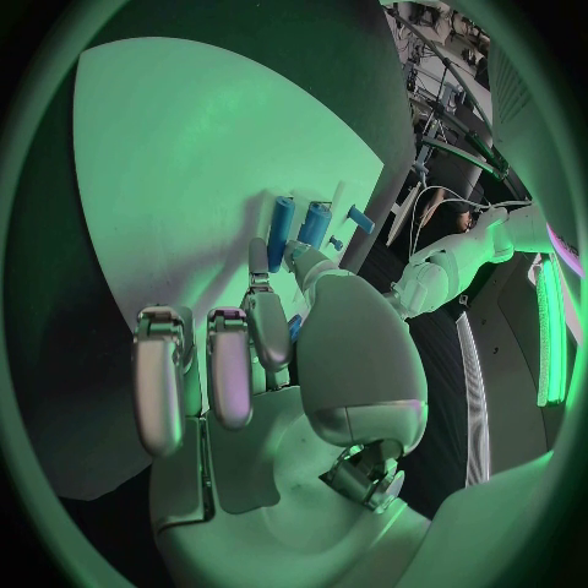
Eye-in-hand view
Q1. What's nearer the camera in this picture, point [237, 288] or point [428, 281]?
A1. point [237, 288]

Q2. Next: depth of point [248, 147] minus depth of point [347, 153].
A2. -7.2 centimeters

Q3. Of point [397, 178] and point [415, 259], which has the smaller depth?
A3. point [415, 259]

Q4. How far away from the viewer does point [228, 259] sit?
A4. 12.5 centimeters

